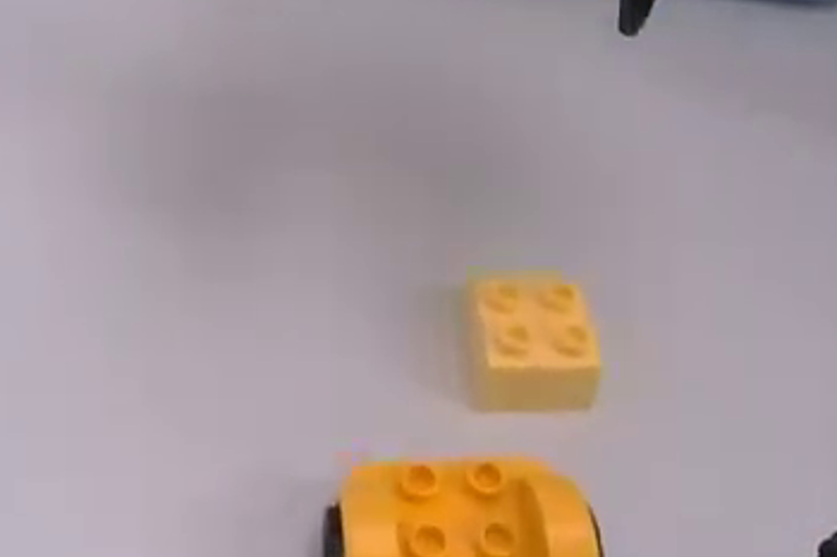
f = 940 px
To grasp the small yellow block at [532, 335], the gripper must open about 1.4 inches.
By my estimate, the small yellow block at [532, 335] is 10.3 inches from the camera.
